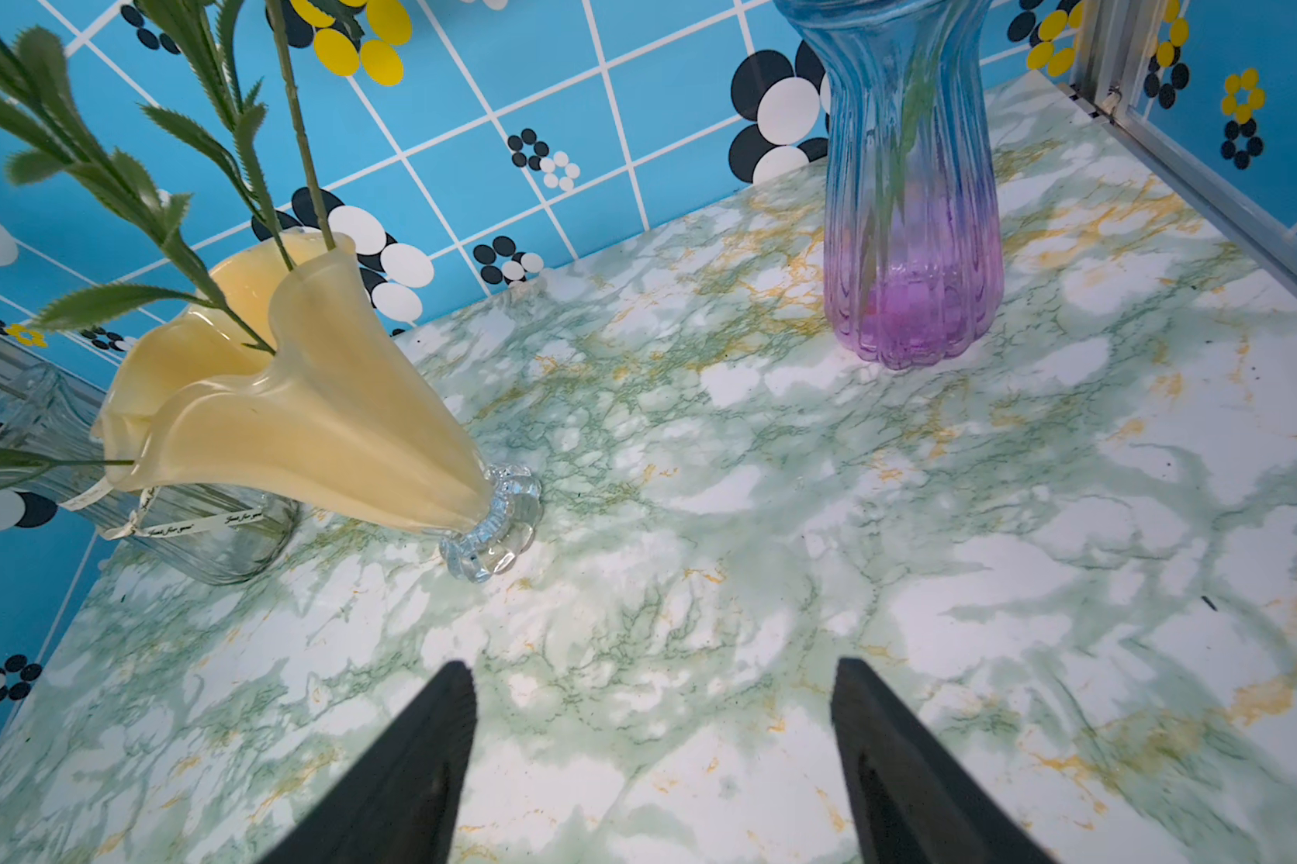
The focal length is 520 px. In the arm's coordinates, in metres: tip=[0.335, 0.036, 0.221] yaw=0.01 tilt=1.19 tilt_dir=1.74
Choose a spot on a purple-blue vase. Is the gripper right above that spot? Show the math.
Purple-blue vase: pixel (882, 1)
Where the gripper would land: (809, 795)
Gap right in the image ≈ 0.102 m
Gap up in the image ≈ 0.220 m
Image right, in the arm's axes = (cos(yaw), sin(yaw)) = (cos(0.01), sin(0.01)) = (1.000, 0.010)
Image up, in the arm's axes = (-sin(yaw), cos(yaw)) = (-0.010, 1.000)
Move = gap right × image right + gap up × image up = 0.102 × (1.000, 0.010) + 0.220 × (-0.010, 1.000) = (0.100, 0.221) m
Target = tip + move = (0.335, 0.036) + (0.100, 0.221) = (0.435, 0.257) m
Distance to move = √(0.100² + 0.221²) = 0.243 m
Lined up (within 0.02 m)? 0.243 ≥ 0.02, so no
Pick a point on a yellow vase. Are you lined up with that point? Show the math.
Yellow vase: pixel (323, 424)
Where the gripper would land: (809, 795)
Gap right in the image ≈ -0.180 m
Gap up in the image ≈ 0.129 m
Image right, in the arm's axes = (cos(yaw), sin(yaw)) = (cos(0.01), sin(0.01)) = (1.000, 0.010)
Image up, in the arm's axes = (-sin(yaw), cos(yaw)) = (-0.010, 1.000)
Move = gap right × image right + gap up × image up = -0.180 × (1.000, 0.010) + 0.129 × (-0.010, 1.000) = (-0.181, 0.127) m
Target = tip + move = (0.335, 0.036) + (-0.181, 0.127) = (0.154, 0.163) m
Distance to move = √((-0.181)² + 0.127²) = 0.221 m
Lined up (within 0.02 m)? 0.221 ≥ 0.02, so no
